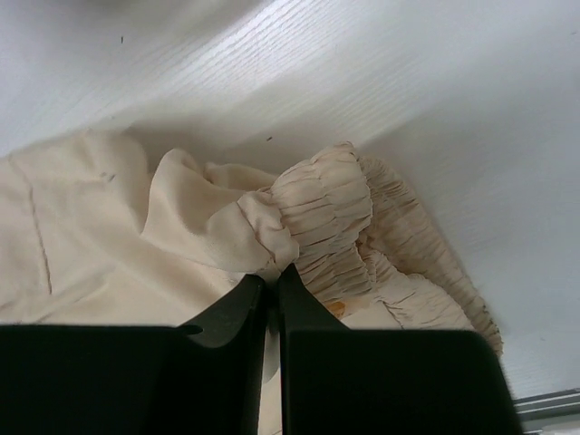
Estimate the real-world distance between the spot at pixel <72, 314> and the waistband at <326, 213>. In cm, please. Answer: 26.3 centimetres
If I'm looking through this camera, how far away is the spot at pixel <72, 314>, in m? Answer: 0.298 metres
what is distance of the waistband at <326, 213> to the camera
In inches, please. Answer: 5.9 inches
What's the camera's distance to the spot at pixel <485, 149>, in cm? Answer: 21.5 centimetres
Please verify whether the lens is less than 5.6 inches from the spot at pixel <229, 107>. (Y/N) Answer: N
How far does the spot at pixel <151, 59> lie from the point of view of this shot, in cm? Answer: 23.1 centimetres
